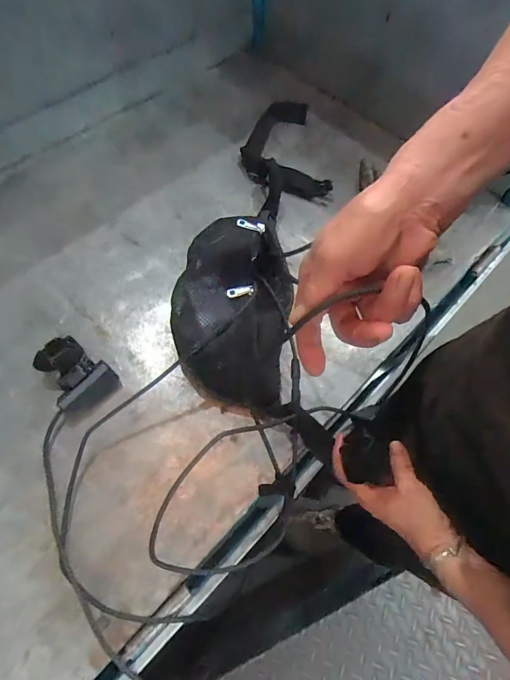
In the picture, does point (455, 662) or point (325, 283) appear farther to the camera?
point (455, 662)

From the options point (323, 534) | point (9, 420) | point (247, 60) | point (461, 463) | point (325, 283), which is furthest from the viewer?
point (323, 534)

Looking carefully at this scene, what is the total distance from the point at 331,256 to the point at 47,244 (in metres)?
0.47

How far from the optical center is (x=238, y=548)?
412mm

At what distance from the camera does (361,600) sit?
768 mm

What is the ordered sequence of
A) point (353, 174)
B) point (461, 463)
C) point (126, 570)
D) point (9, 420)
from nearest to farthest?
point (461, 463)
point (126, 570)
point (9, 420)
point (353, 174)

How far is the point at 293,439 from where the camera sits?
1.518 ft

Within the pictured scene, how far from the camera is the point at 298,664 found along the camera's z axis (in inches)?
28.00

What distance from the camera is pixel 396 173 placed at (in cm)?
24.6

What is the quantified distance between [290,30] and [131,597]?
39.28 inches

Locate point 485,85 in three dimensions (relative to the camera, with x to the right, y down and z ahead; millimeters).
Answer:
(142, -157, 243)

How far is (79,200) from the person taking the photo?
0.59 metres

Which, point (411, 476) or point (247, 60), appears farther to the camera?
point (247, 60)

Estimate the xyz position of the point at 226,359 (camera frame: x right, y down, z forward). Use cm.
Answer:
(-3.3, 2.3, 45.1)

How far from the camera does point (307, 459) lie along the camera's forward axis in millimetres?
458

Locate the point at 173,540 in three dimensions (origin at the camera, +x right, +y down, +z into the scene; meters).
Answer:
(-0.086, 0.210, 0.412)

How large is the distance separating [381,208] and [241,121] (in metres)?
0.58

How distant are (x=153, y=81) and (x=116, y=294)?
1.484ft

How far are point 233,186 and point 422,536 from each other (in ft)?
1.82

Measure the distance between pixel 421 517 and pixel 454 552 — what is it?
1.48 inches

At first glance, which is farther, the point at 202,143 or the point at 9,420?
the point at 202,143

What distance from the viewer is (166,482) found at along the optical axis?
0.44m

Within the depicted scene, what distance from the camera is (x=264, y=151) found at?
68.3 cm
